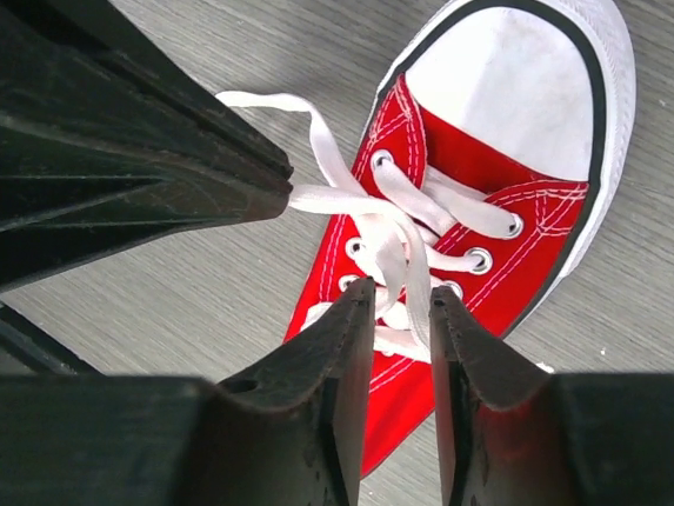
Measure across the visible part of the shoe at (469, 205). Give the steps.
Physical size: about 12.1 cm
Edge pixels: (308, 277), (630, 135)
Apparent size = sqrt((630 - 308)^2 + (277 - 135)^2) = 352 px
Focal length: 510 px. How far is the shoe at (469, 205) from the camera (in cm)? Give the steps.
Depth = focal length * physical size / apparent size = 510 * 12.1 / 352 = 17.5 cm
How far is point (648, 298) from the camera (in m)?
0.200
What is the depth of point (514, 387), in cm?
7.3
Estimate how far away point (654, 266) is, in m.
0.195
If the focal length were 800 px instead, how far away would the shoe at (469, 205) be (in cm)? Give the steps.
Depth = focal length * physical size / apparent size = 800 * 12.1 / 352 = 27.5 cm
